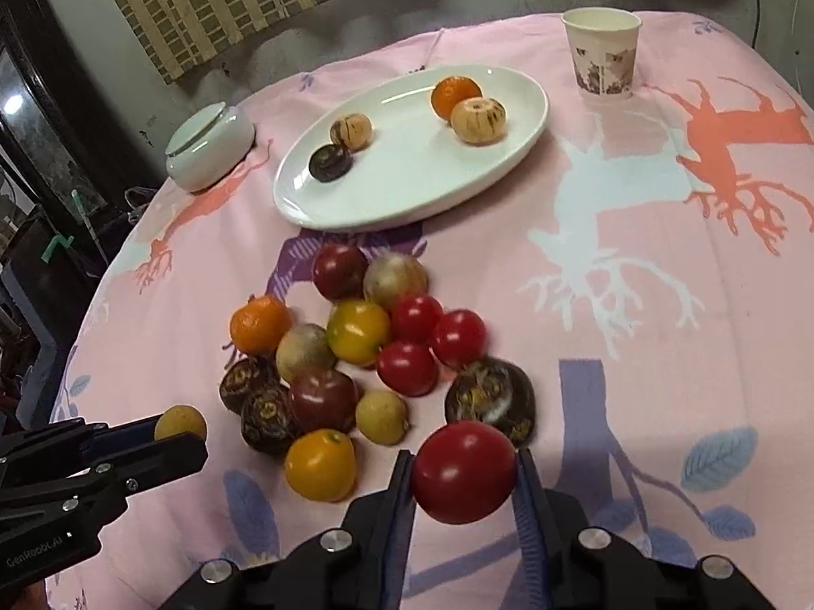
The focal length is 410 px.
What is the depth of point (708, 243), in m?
0.221
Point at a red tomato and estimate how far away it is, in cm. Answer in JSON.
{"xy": [462, 470], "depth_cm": 10.8}
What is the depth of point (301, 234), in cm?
33.0
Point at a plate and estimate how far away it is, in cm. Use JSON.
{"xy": [404, 188], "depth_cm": 31.7}
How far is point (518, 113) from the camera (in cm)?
32.4
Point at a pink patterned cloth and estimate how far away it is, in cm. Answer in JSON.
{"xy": [773, 336], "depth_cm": 18.5}
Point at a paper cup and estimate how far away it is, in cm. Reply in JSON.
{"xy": [601, 51], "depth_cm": 26.8}
